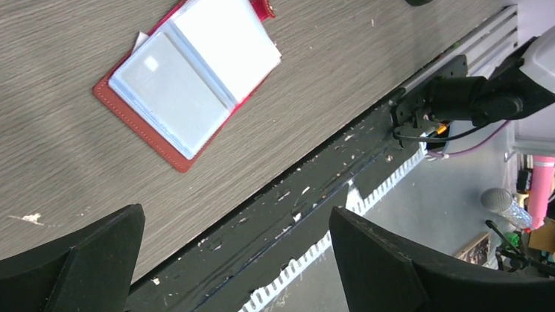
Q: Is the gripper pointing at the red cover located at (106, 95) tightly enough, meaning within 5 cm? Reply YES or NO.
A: NO
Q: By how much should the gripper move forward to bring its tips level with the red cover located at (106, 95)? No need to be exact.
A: Close to 12 cm.
